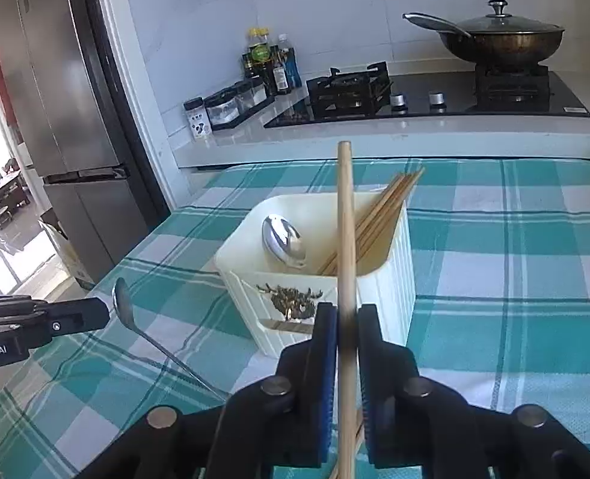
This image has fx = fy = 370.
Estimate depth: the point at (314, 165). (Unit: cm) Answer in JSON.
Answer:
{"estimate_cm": 74}
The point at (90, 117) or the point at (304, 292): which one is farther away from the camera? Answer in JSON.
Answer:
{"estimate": "point at (90, 117)"}
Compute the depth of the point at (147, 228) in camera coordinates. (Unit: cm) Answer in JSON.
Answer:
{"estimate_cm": 111}
